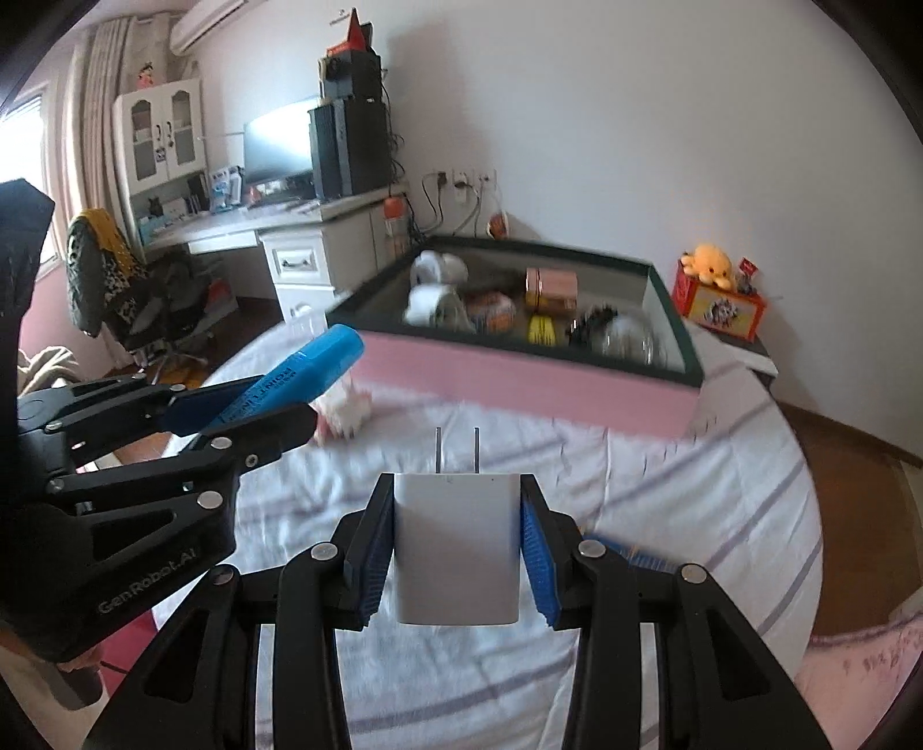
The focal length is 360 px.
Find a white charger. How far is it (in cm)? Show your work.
Pixel: (456, 524)
Edges: (394, 526), (520, 526)
Apparent size = 520 - 394 = 126 px
Physical size ≈ 3.6 cm
Depth = focal length * physical size / apparent size = 360 * 3.6 / 126 = 10.3 cm
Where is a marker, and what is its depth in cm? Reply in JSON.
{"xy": [309, 371], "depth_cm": 14.0}
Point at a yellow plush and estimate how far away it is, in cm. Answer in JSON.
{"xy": [709, 264], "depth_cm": 86.8}
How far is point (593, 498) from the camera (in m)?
0.193
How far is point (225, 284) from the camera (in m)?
1.934
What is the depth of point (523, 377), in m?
0.233
